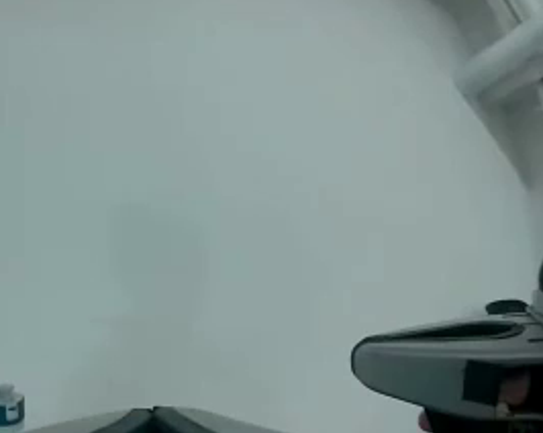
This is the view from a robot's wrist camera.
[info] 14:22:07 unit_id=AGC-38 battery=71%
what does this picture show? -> a mostly bare pale surface, with a grey and black device at the right, a bit of a bottle at the lower left and gripper tips at the bottom.
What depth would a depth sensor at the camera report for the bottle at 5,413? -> 28.0 centimetres
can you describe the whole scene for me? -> most of the view is a plain, pale grey-green surface with a faint shadow on it. a grey and black device is on the right with a bit of a hand near it, and part of a small bottle with a blue and white label shows at the lower left. the tips of a gripper poke in at the bottom, and there's a pale pipe-like shape in the top right corner.
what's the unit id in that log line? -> AGC-38
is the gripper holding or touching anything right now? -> no, there's nothing between the dark fingertips at the bottom edge.
